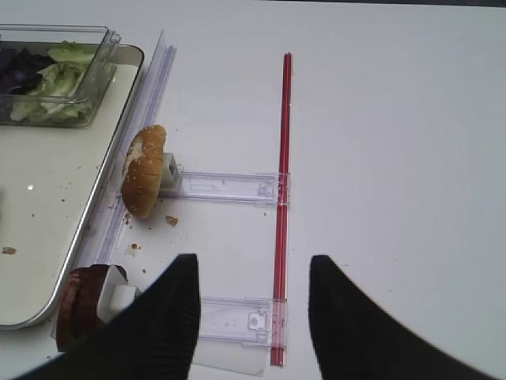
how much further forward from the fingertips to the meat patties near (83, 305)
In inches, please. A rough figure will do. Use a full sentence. Moving straight along its axis, the tool tip reaches the level of the meat patties near (83, 305) after 5 in.
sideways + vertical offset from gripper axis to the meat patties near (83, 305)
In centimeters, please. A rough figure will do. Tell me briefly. You'd move 12 cm left and 11 cm down.
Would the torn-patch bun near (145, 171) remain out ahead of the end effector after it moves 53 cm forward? No
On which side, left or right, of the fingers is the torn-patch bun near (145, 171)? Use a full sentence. With respect to the fingers, the torn-patch bun near (145, 171) is located on the left.
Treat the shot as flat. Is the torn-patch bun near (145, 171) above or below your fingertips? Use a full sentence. The torn-patch bun near (145, 171) appears above the fingertips in the shot.
